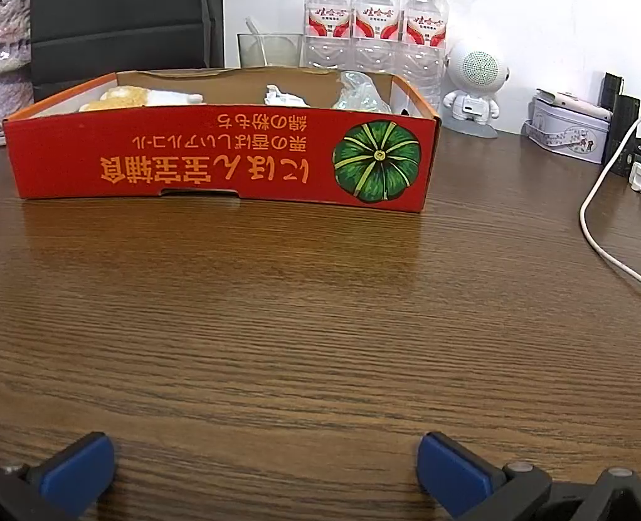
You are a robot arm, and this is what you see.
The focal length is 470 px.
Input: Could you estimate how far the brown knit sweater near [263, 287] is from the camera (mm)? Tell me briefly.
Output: I can't find the brown knit sweater in this picture.
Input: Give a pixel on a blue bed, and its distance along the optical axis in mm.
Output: The camera can't see the blue bed from here.
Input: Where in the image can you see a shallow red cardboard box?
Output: [222, 159]
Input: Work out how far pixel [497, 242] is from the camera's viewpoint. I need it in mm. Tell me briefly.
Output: 307 millimeters.
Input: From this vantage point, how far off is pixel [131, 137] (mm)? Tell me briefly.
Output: Looks like 302 millimeters.
